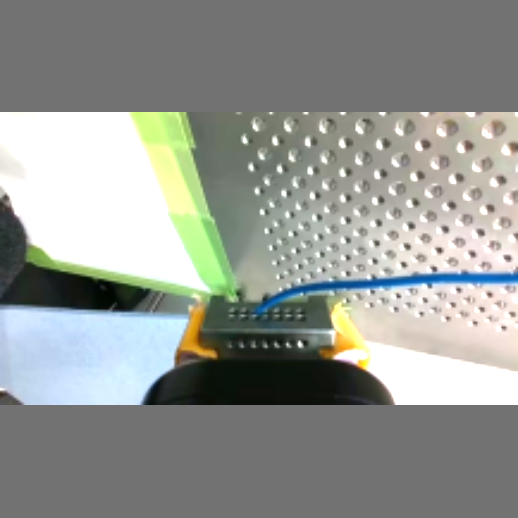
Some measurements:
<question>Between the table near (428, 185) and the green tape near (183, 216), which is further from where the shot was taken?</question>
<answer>the green tape</answer>
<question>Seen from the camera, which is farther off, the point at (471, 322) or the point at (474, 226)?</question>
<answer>the point at (471, 322)</answer>
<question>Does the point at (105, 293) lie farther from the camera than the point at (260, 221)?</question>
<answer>yes</answer>
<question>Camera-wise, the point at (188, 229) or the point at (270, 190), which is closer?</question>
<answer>the point at (270, 190)</answer>
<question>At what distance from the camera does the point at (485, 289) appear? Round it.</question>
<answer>26 cm</answer>
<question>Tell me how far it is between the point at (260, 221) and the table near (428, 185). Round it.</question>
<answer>12 cm</answer>
